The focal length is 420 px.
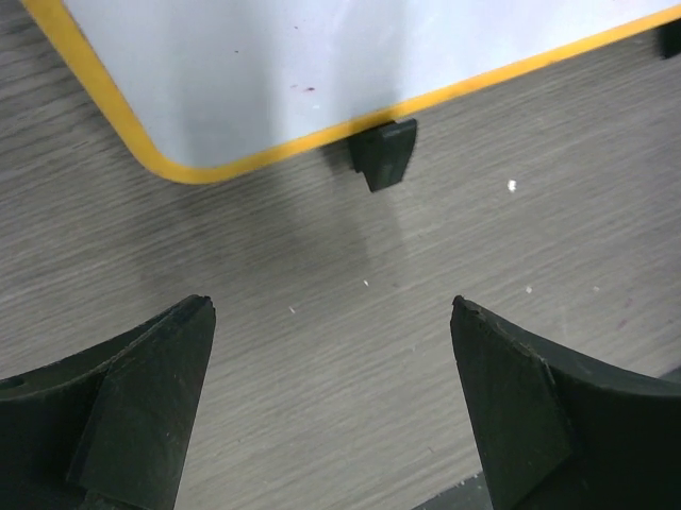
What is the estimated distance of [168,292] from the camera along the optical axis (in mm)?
160

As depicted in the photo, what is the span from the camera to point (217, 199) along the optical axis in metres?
0.152

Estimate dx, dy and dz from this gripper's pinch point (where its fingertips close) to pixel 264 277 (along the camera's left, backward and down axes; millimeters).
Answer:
(28, -21, -10)

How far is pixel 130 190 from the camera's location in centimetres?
14.2

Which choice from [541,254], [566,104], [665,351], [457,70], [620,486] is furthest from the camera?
[665,351]

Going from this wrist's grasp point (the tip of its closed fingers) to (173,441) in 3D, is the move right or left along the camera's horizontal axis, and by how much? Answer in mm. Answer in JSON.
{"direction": "left", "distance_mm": 41}

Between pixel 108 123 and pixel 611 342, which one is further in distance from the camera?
pixel 611 342

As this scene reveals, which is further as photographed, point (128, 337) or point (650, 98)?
point (650, 98)

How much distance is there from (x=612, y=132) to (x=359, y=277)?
140 millimetres

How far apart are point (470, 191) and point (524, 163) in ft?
0.094

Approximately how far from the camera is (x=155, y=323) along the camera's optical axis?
0.111 m

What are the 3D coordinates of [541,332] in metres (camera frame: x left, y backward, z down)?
(-0.114, -0.237, 0.043)

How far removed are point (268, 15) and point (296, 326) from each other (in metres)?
0.125

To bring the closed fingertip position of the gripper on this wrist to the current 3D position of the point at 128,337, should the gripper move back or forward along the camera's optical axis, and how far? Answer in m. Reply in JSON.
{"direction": "back", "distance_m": 0.048}

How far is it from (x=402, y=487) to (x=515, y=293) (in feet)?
0.452

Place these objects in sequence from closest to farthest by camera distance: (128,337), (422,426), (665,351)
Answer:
1. (128,337)
2. (422,426)
3. (665,351)

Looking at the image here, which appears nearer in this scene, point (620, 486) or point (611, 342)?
point (620, 486)

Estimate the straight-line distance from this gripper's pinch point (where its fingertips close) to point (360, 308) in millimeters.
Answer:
44

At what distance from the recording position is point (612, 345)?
264 millimetres

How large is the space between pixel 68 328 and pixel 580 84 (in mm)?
232

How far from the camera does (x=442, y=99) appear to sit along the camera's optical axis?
139 millimetres

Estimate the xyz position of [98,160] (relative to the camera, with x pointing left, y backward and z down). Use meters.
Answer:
(0.080, -0.136, -0.032)

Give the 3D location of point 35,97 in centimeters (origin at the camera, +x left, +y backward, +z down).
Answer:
(9.2, -12.4, -4.8)

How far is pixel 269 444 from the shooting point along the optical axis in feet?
0.677

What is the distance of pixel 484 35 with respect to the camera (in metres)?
0.123

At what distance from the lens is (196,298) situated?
13.8 centimetres

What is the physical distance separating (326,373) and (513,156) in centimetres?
13.2
